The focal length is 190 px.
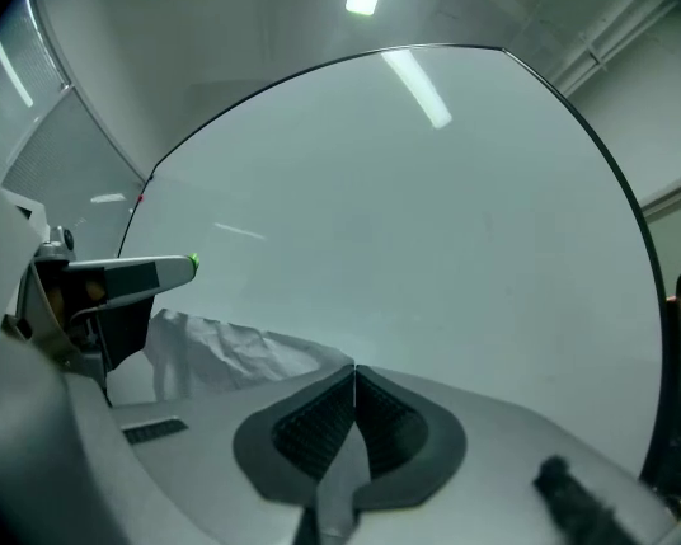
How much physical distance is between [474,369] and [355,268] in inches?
4.61

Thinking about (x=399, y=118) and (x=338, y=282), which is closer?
(x=338, y=282)

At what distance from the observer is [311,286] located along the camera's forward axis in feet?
0.509

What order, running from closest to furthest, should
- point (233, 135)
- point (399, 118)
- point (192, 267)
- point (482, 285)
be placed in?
1. point (482, 285)
2. point (192, 267)
3. point (399, 118)
4. point (233, 135)

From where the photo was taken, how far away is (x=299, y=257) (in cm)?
16.7

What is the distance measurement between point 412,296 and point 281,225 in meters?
0.140

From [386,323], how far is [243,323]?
129 mm

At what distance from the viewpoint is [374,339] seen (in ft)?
0.441

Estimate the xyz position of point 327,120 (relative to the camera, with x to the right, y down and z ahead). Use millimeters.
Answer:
(-20, -194, 208)

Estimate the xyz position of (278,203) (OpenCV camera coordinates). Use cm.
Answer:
(-6.7, -7.3, 19.7)

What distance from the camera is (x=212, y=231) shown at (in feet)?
0.709

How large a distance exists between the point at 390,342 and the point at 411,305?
0.101 feet

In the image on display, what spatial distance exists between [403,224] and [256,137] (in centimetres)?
26.3

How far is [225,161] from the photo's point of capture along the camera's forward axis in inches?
9.91

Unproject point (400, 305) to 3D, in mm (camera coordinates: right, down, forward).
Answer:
(44, 24, 135)

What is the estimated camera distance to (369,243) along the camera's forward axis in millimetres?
151

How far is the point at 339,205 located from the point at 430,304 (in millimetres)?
115

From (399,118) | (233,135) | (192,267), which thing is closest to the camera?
(192,267)

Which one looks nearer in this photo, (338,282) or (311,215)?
(338,282)

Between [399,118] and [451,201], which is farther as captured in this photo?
[399,118]

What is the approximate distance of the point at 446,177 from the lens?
0.145m

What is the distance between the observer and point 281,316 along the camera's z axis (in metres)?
0.157

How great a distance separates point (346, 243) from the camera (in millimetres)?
157
